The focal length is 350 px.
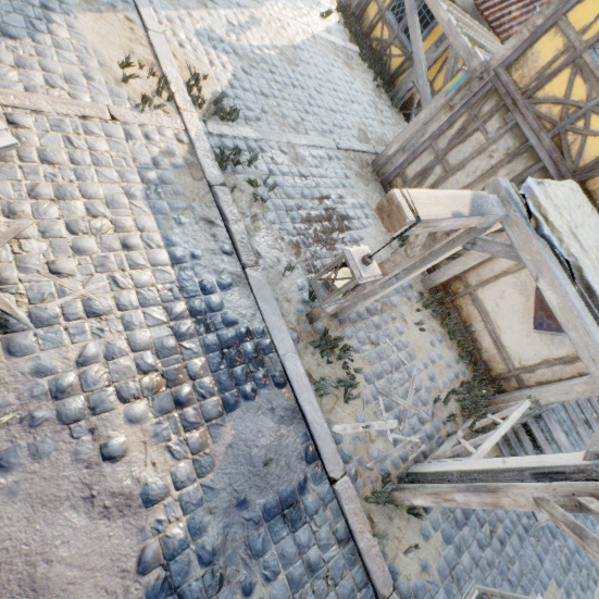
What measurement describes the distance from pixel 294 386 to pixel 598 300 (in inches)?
139

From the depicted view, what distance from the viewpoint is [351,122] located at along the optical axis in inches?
340

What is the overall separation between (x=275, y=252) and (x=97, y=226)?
242 centimetres

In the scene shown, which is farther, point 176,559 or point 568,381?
point 568,381

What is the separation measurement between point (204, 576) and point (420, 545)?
3.00 meters

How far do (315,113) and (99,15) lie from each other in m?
4.23

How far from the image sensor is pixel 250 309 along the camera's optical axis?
4.89 m

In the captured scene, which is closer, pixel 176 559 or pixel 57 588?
pixel 57 588

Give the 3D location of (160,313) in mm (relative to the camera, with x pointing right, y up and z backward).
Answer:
(-1646, -164, -4220)

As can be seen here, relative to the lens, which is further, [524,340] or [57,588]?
[524,340]

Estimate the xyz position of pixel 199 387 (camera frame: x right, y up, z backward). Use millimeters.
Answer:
(-1151, -1018, -4106)

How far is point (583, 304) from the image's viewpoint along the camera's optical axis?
10.6 ft

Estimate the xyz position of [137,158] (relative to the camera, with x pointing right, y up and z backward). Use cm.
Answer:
(-225, 197, -493)

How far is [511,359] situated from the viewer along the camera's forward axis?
262 inches

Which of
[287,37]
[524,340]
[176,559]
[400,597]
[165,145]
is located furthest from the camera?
[287,37]

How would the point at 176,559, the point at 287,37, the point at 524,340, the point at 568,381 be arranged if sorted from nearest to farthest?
the point at 176,559 → the point at 568,381 → the point at 524,340 → the point at 287,37

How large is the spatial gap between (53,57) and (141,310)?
3858mm

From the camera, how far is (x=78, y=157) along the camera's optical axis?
448 cm

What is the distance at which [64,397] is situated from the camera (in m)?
3.43

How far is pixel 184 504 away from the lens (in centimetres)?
357

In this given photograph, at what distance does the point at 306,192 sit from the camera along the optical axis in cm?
656

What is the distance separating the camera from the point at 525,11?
7.90 m

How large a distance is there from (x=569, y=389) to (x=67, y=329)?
23.7 ft
